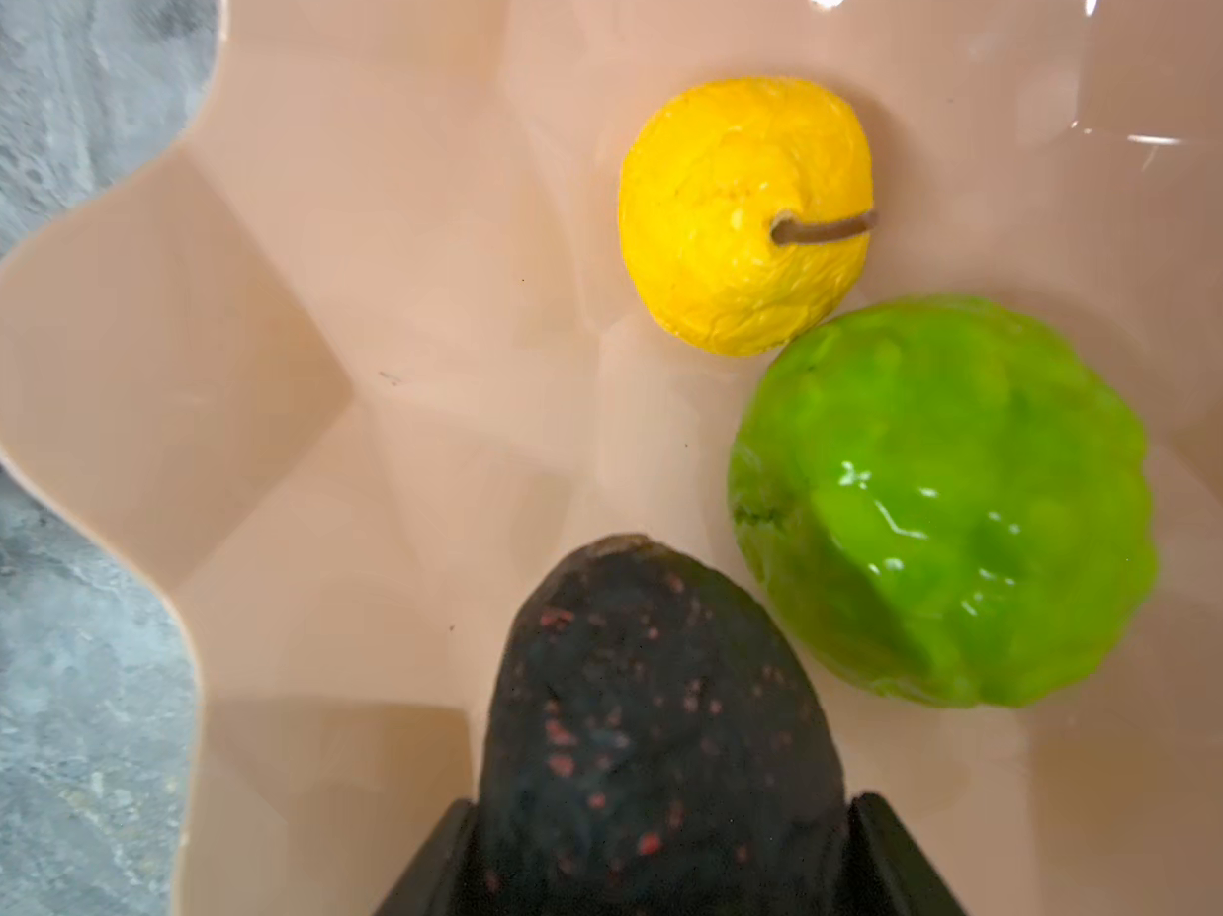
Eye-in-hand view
If the arm slides the small yellow plastic fruit @ (748, 157) to the right in the image, does that move it away from or toward the bumpy green ball? Answer: toward
If the photo were cut along a vertical line running between the small yellow plastic fruit @ (748, 157) and the bumpy green ball, which piece would hold the small yellow plastic fruit @ (748, 157), the right or left one? Answer: left
If y grows downward from the top of the photo, does the bumpy green ball have a bigger y than the small yellow plastic fruit @ (748, 157)? Answer: yes
